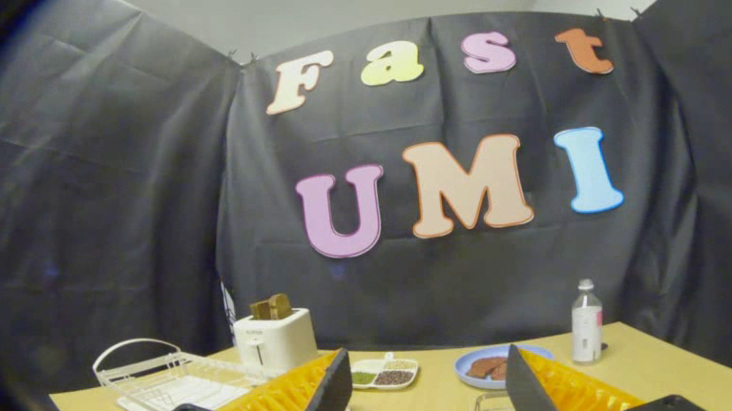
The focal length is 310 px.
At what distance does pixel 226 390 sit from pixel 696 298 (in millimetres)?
1247

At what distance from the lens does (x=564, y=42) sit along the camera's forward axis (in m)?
0.843

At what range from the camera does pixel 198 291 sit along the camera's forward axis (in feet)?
3.159

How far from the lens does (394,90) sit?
102.7 centimetres

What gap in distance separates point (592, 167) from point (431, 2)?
1.175m

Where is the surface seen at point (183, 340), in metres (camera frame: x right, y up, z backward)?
(-0.657, -0.489, -0.839)

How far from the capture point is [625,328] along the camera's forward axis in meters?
0.485

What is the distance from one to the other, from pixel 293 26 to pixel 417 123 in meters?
1.096

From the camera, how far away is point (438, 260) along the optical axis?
86.5cm

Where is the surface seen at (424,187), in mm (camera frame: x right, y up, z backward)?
(171, 63, -918)

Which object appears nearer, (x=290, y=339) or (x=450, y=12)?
(x=290, y=339)

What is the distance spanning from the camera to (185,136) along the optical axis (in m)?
1.049

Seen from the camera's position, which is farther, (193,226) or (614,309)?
(193,226)

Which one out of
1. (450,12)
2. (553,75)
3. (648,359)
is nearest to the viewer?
(648,359)

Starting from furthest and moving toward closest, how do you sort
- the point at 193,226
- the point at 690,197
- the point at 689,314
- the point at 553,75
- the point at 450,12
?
the point at 450,12 → the point at 193,226 → the point at 553,75 → the point at 690,197 → the point at 689,314

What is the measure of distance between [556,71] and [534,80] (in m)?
0.098

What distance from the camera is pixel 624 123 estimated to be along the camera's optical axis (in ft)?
2.306

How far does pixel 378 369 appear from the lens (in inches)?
22.73

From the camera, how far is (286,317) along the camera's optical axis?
0.644m

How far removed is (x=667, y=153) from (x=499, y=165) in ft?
1.858

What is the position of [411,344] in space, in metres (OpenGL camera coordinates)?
(0.122, -0.477, -0.842)

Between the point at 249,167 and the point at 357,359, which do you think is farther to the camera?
the point at 249,167

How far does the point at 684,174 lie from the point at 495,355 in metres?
0.828
